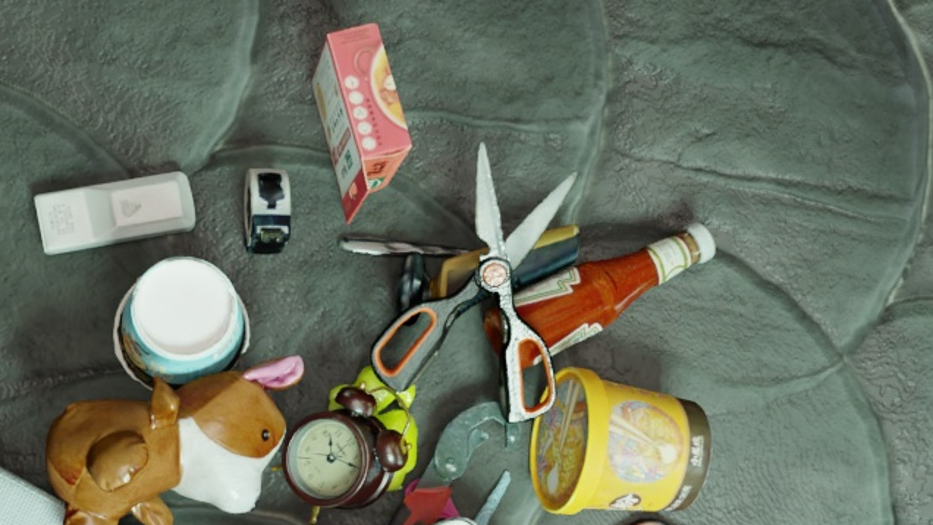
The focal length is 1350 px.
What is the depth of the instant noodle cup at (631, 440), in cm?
109.7
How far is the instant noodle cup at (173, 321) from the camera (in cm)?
104.6
